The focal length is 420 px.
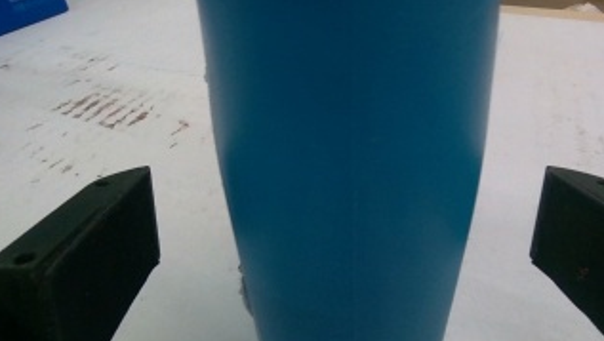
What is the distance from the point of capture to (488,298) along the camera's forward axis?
0.147m

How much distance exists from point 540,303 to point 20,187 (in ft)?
0.796

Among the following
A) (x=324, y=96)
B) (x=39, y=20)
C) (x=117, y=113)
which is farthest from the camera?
(x=39, y=20)

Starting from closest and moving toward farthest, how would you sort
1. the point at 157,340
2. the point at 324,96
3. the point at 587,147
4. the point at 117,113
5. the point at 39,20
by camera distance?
1. the point at 324,96
2. the point at 157,340
3. the point at 587,147
4. the point at 117,113
5. the point at 39,20

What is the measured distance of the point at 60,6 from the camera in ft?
1.501

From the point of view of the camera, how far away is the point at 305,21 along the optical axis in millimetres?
45

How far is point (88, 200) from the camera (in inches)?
3.05

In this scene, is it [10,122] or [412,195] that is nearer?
[412,195]

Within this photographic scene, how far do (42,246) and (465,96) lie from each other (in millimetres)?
65

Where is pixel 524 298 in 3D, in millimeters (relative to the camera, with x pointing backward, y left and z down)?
(-146, -79, 45)

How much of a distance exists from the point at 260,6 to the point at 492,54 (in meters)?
0.034

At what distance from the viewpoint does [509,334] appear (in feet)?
0.446

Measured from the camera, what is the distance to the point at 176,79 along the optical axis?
304mm

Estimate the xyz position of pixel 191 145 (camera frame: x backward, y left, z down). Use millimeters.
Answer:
(-234, 62, -14)

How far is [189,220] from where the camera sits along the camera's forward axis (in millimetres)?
189

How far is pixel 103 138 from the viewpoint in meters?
0.247

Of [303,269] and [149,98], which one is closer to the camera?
[303,269]

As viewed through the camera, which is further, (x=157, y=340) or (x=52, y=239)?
(x=157, y=340)

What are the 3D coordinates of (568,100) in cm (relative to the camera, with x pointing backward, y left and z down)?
(-24.8, -16.2, -4.3)

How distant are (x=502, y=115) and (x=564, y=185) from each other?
0.171 metres

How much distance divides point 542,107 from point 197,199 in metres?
0.203

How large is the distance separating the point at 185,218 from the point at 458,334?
121mm

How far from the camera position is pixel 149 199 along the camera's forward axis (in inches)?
3.51
